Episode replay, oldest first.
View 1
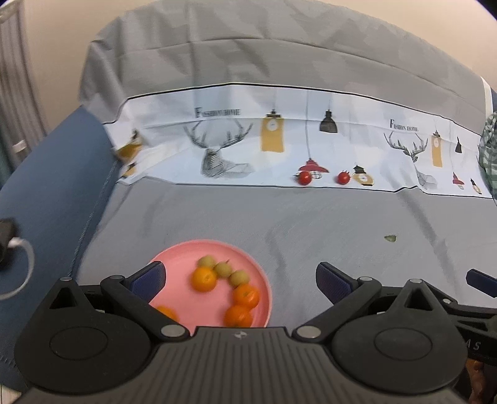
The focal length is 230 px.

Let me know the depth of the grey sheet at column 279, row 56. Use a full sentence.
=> Measured from the camera, the grey sheet at column 279, row 56 is 49.6cm away.
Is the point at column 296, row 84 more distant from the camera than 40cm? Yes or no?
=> Yes
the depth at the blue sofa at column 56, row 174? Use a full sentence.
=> Relative to the camera, the blue sofa at column 56, row 174 sits at a depth of 30.9cm.
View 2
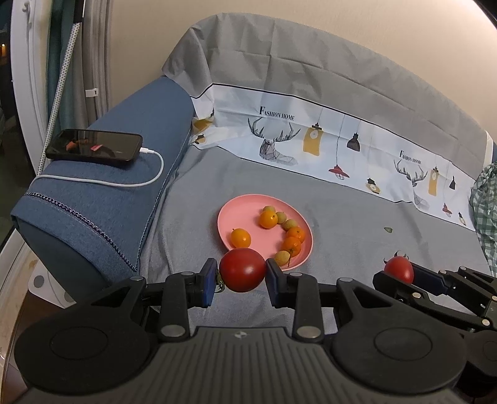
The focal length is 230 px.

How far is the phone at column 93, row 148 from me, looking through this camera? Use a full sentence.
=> From the lens, the phone at column 93, row 148 is about 29.4cm away.
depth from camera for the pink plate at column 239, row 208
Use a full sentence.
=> The depth at the pink plate at column 239, row 208 is 50.1cm.
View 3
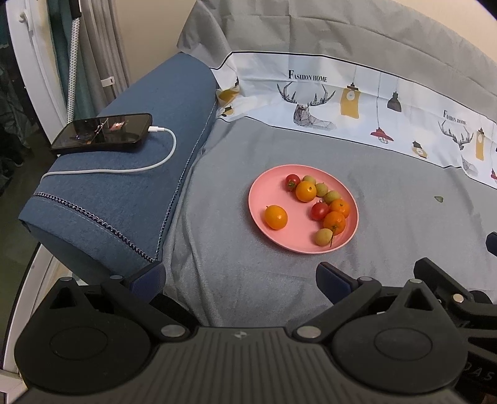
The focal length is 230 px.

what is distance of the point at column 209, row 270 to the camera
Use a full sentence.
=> From the viewpoint of this photo, the point at column 209, row 270 is 33.3cm away.
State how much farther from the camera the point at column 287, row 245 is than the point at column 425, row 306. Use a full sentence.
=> The camera's distance to the point at column 287, row 245 is greater than its distance to the point at column 425, row 306 by 27.8cm.
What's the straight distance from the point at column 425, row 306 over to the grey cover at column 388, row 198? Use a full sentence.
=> Measured point to point, the point at column 425, row 306 and the grey cover at column 388, row 198 are 44.2cm apart.
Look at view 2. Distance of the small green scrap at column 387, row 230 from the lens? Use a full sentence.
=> By my estimate, the small green scrap at column 387, row 230 is 57.4cm from the camera.
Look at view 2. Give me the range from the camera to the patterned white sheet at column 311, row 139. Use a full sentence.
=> The camera sees the patterned white sheet at column 311, row 139 at a depth of 77.1cm.
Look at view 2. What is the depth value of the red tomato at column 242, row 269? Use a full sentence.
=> The depth of the red tomato at column 242, row 269 is 13.5cm.
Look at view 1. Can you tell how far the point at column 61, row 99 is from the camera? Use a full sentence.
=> The point at column 61, row 99 has a depth from the camera of 63.6cm.
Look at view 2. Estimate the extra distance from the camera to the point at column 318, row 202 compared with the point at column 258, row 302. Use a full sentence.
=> From the viewpoint, the point at column 318, row 202 is farther than the point at column 258, row 302 by approximately 23.2cm.
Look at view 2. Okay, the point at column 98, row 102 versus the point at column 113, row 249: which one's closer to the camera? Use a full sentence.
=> Between the point at column 98, row 102 and the point at column 113, row 249, the one closer to the camera is the point at column 113, row 249.
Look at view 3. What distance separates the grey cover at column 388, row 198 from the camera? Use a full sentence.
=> From the lens, the grey cover at column 388, row 198 is about 43.1cm away.
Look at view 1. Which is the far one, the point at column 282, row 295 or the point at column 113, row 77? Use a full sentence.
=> Of the point at column 282, row 295 and the point at column 113, row 77, the one farther from the camera is the point at column 113, row 77.
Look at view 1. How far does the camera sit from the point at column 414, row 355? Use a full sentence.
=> The camera is separated from the point at column 414, row 355 by 4.0cm.
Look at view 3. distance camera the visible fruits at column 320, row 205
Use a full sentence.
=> The visible fruits at column 320, row 205 lie at roughly 38.3cm from the camera.
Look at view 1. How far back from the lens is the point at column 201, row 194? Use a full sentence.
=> The camera's distance to the point at column 201, row 194 comes out to 48.7cm.
